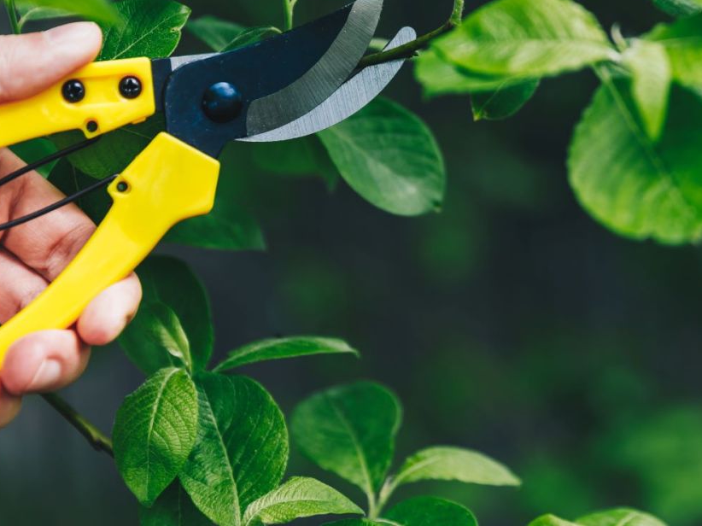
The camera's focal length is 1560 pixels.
The span of the black metal blade @ (266, 77) along its longest direction is 0.069 m.
Measured across, the black metal blade @ (266, 77) comes to 0.024 m.
The range from the camera to the black metal blade @ (266, 77) is 0.456 m.
